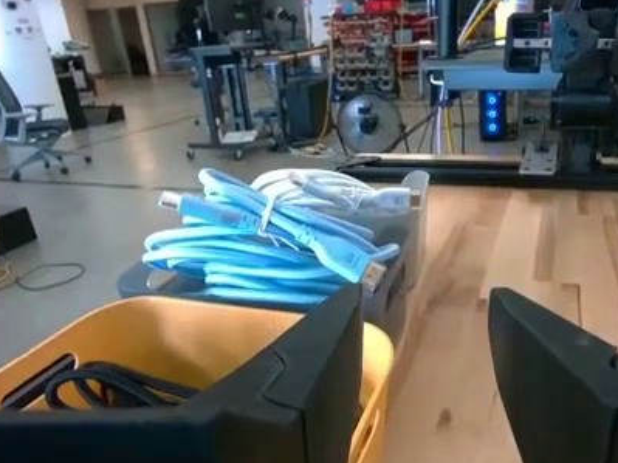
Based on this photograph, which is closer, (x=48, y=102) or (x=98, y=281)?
(x=98, y=281)

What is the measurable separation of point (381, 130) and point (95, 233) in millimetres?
1869

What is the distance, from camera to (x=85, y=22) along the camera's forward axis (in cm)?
512.9

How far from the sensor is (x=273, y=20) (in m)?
4.360

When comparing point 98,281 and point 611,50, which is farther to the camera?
point 98,281

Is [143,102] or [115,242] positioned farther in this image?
[143,102]

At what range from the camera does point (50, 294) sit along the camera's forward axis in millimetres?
2425

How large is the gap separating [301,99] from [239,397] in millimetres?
3917

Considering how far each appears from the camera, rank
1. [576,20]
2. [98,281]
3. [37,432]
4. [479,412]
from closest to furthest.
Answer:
[37,432]
[479,412]
[576,20]
[98,281]

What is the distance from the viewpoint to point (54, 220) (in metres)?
3.231

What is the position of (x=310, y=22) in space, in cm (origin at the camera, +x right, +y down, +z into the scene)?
(2.3, -181.5, 434.6)

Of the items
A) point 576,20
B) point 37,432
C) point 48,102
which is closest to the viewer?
point 37,432

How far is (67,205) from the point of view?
3.418m

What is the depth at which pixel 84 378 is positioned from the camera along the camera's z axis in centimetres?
32.2

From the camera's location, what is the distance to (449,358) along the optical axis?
36.4 centimetres

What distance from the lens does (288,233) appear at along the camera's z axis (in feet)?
1.039

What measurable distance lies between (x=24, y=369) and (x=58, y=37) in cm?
533.9

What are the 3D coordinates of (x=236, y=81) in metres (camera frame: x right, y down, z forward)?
(-0.535, -1.138, 3.881)

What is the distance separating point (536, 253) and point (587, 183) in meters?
0.194

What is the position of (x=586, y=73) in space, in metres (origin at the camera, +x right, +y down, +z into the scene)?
(0.352, -0.202, 0.590)

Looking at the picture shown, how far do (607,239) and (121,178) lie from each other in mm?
3532

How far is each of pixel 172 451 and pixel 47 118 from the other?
465.3 cm

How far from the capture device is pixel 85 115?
4.951 meters
